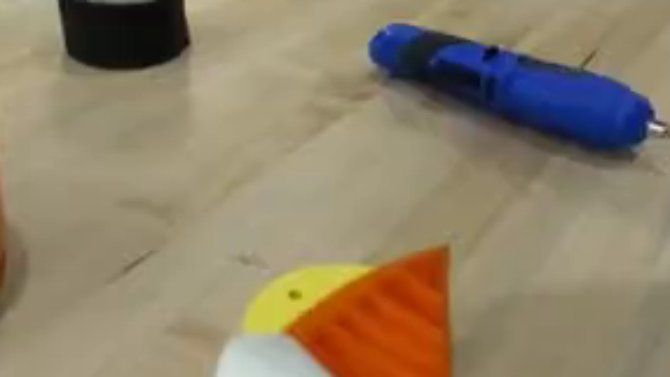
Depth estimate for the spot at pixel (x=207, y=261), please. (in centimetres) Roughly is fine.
approx. 45 cm
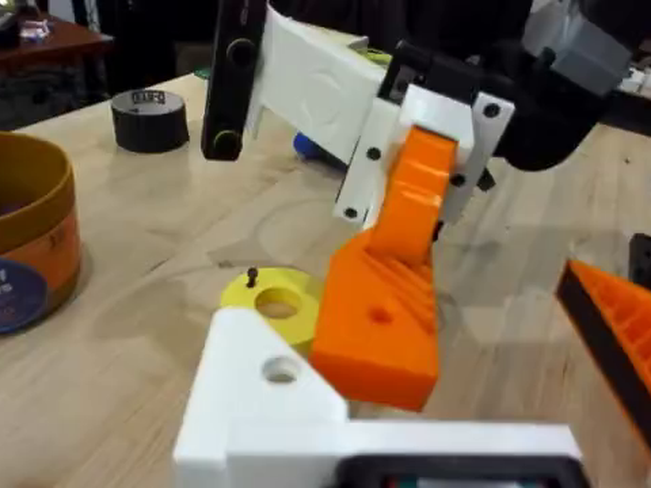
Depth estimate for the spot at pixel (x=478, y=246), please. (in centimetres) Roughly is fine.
approx. 51 cm
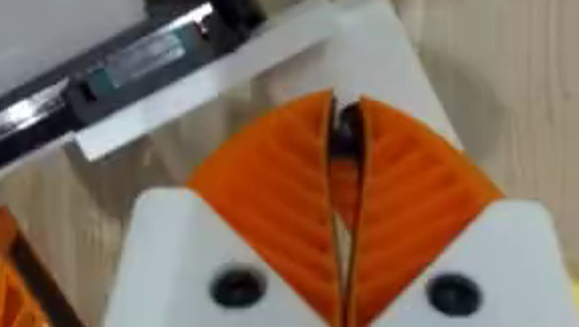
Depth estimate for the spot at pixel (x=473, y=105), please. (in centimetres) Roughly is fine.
approx. 38 cm
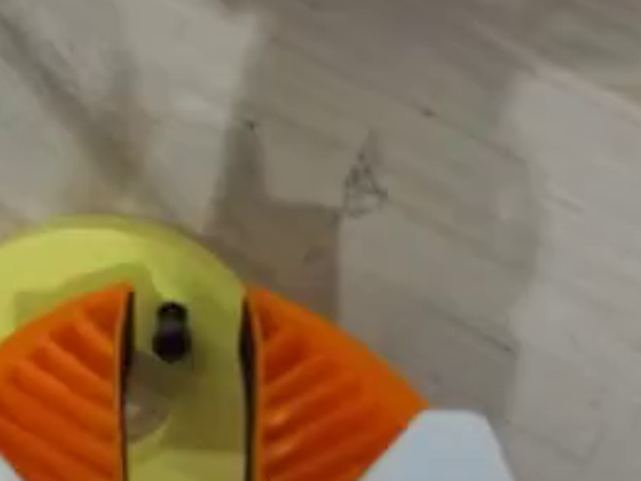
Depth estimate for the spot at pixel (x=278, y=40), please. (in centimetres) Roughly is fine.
approx. 22 cm
